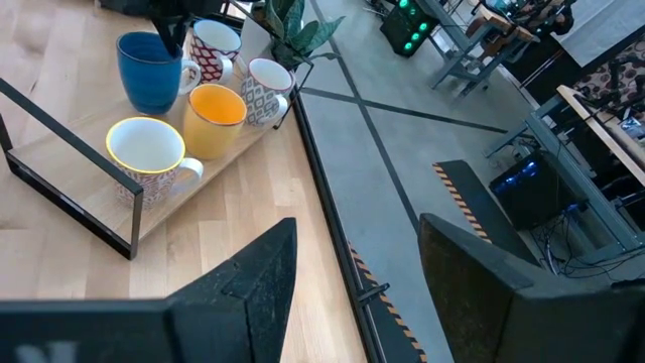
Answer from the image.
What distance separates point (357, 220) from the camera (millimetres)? 1759 millimetres.
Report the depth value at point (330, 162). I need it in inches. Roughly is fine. 75 inches.
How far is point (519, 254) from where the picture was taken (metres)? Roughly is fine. 2.24 metres.
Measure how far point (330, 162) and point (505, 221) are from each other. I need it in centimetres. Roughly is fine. 145 centimetres.
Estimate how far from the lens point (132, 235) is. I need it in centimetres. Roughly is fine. 38 centimetres.
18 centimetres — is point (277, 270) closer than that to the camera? Yes.
